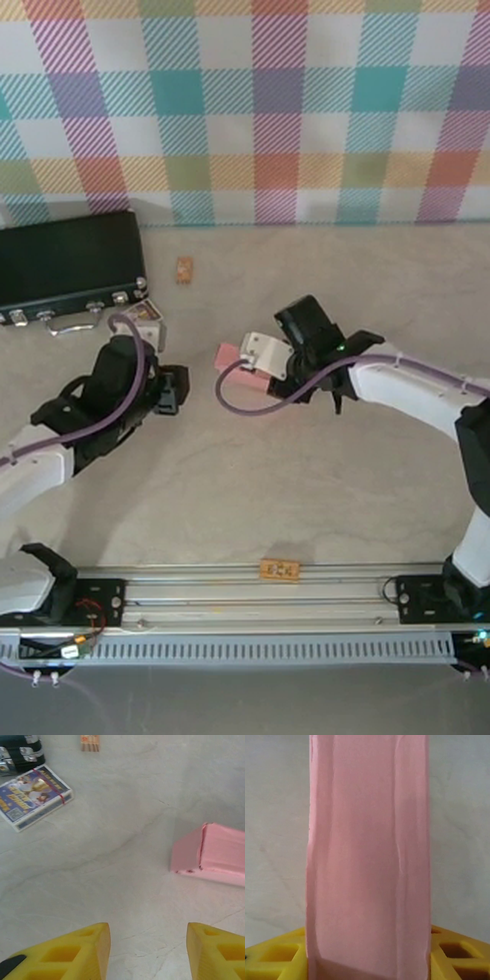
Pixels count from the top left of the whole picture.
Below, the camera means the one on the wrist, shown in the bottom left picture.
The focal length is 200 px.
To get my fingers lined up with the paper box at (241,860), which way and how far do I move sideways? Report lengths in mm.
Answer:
81 mm right.
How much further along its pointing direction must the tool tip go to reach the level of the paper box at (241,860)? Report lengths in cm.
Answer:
8.7 cm.
